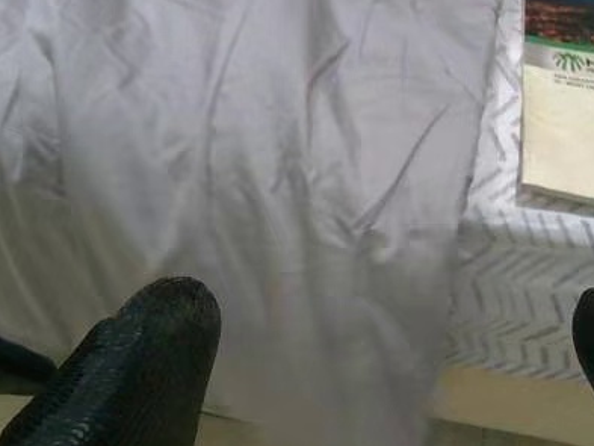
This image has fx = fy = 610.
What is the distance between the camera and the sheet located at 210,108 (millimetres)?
approx. 492 millimetres
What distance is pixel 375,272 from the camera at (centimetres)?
approx. 47.7 centimetres
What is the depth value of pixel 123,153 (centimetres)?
approx. 48.7 centimetres
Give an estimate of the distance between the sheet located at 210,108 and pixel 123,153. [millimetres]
approx. 74 millimetres
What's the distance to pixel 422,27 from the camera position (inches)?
approx. 21.6 inches
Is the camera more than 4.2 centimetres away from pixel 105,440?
yes
